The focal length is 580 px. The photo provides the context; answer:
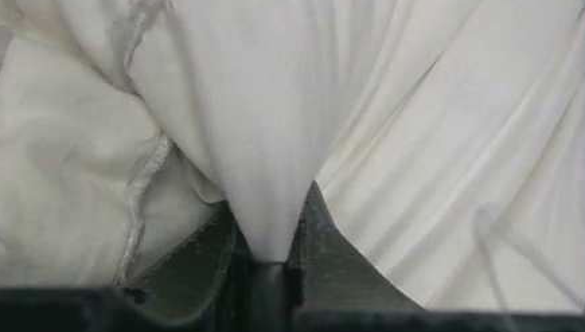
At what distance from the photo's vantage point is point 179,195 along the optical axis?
0.12 m

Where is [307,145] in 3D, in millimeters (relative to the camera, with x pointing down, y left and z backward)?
(-4, -3, -124)

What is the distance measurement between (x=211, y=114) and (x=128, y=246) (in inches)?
1.21

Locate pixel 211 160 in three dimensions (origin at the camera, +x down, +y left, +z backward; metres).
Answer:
(-0.001, 0.015, -0.112)

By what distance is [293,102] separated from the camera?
121 mm

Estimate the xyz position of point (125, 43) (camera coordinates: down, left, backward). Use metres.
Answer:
(-0.024, 0.032, -0.111)

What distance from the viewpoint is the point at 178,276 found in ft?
0.28

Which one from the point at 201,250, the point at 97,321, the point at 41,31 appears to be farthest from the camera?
the point at 41,31

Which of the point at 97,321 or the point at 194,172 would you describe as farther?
the point at 194,172

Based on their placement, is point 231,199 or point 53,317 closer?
point 53,317

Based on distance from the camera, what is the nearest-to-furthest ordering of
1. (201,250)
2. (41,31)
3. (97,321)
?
(97,321), (201,250), (41,31)

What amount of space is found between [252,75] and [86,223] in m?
0.04

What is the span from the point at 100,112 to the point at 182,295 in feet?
0.17

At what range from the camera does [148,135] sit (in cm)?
11.5

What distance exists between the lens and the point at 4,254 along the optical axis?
110 millimetres

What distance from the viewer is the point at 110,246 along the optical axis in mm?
115

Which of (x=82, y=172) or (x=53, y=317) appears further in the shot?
(x=82, y=172)

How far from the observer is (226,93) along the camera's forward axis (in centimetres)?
11.2

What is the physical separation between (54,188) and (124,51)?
0.03 metres

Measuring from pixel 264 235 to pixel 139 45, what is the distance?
4.4 centimetres

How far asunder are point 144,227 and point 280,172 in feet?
0.10

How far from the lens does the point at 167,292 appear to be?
0.255ft

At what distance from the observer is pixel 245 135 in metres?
0.11
